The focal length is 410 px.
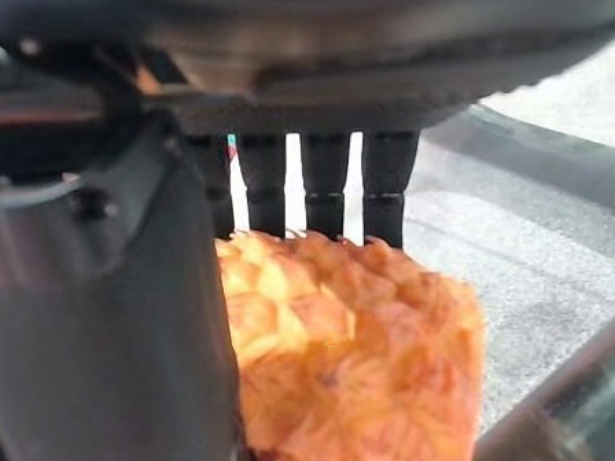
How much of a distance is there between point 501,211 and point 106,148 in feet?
2.039

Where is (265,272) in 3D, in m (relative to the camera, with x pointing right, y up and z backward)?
(-0.011, -0.011, -0.102)

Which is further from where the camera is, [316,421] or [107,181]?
[316,421]

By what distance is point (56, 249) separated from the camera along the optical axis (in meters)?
0.043

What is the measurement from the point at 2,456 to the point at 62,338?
15.4 cm

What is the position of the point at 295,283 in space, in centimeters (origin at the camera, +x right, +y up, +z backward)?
(-0.3, -1.3, -10.0)

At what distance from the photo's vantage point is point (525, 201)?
22.98 inches

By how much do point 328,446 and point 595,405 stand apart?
11.9 cm

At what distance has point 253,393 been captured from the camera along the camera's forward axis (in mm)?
85

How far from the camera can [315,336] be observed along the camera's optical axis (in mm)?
91

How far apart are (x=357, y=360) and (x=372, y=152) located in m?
0.053

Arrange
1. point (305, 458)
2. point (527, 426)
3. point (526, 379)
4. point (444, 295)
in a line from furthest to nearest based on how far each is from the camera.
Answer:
point (526, 379) > point (527, 426) > point (444, 295) > point (305, 458)

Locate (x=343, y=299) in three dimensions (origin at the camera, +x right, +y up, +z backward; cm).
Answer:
(0.9, -1.7, -9.9)

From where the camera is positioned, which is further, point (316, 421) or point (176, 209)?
point (316, 421)

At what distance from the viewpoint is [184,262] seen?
2.13 inches

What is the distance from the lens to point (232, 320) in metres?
0.092

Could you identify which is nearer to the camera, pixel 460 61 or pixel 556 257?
pixel 460 61

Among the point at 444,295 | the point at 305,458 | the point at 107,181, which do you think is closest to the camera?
the point at 107,181

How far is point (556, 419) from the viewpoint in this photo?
151mm

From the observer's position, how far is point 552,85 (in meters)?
0.683

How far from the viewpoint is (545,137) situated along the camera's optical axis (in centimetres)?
53.4

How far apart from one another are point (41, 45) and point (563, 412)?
185 millimetres
